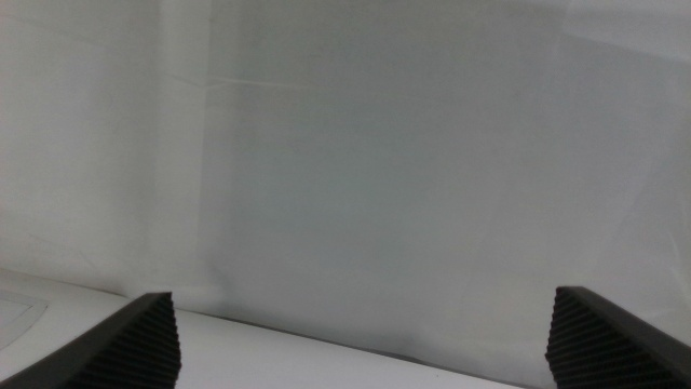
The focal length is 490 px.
Which is the far one, point column 77, row 107 or point column 486, row 26? point column 77, row 107
I need to know which of point column 135, row 269 and point column 373, row 69 is farther from the camera. point column 135, row 269
How far is point column 27, row 65 from where the picture was taken? Answer in mm. approx. 553 mm
Could you estimate how far point column 489, row 353 is from the camera? Answer in mm. approx. 611 mm
Give me the range from the camera to point column 483, row 293. Answer in mm. approx. 580 mm
